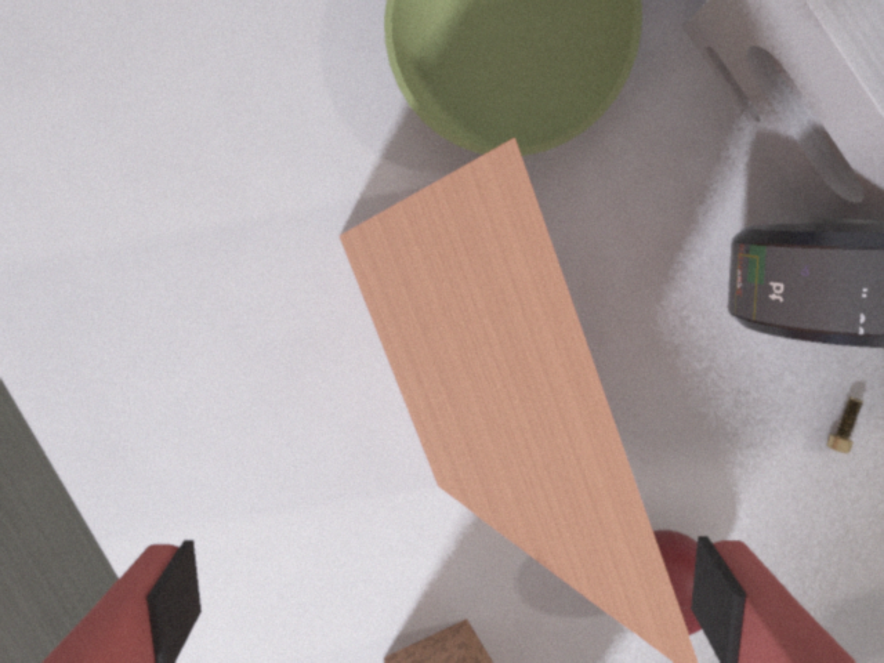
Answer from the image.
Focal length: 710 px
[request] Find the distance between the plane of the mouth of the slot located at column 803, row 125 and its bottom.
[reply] approx. 0.008 metres
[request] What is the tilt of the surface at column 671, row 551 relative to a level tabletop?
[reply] approx. 65 degrees
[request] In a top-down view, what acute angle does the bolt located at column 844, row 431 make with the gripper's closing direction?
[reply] approx. 76 degrees
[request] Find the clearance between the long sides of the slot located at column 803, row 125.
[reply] approx. 0.026 metres
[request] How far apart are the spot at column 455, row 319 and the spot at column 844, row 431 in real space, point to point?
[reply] approx. 0.192 metres
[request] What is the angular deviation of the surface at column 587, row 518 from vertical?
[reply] approx. 25 degrees
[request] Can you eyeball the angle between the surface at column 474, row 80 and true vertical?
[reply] approx. 89 degrees
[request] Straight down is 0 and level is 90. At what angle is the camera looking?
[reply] approx. 12 degrees
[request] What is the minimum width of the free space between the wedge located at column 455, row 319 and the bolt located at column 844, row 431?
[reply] approx. 0.093 metres
